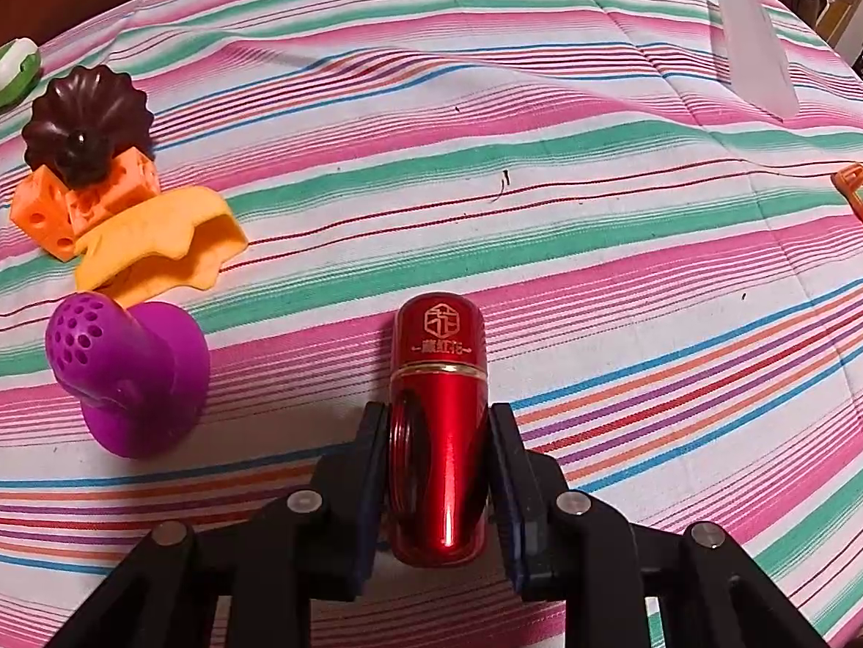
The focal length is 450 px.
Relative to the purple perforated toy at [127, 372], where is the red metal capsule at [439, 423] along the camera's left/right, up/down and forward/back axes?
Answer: 88 mm to the right / 9 mm down / 2 mm forward
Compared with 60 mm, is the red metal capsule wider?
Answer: no
